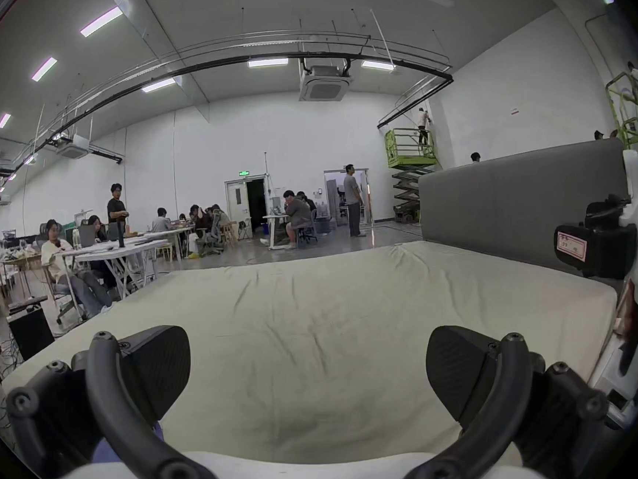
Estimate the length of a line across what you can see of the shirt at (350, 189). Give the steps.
True size: about 74.0 cm
Edges: (349, 174), (352, 203)
Size in the image = sqrt((352 - 349)^2 + (203 - 174)^2) = 29 px
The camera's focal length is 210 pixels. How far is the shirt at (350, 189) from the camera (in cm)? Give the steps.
Depth = focal length * true size / size in the image = 210 * 74.0 / 29 = 535.9 cm
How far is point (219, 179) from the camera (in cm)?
686.4
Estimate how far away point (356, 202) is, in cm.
502.2
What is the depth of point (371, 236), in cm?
502.8
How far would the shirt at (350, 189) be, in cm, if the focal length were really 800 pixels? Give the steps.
Depth = focal length * true size / size in the image = 800 * 74.0 / 29 = 2041.4 cm
